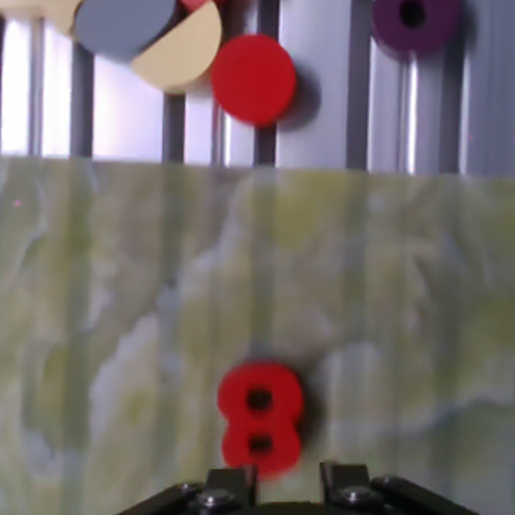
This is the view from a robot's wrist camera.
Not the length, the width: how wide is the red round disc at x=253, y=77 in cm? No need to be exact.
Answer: 3cm.
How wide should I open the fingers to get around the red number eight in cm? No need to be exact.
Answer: 3cm.
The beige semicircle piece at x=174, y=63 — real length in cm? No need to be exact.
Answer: 4cm.
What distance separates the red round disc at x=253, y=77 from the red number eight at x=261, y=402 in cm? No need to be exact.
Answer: 13cm.
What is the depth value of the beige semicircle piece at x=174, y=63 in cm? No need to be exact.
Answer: 29cm.
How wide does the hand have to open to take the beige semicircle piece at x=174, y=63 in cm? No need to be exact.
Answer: 2cm.
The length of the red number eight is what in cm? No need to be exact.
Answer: 4cm.
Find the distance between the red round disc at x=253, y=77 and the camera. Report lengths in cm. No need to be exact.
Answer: 29cm.
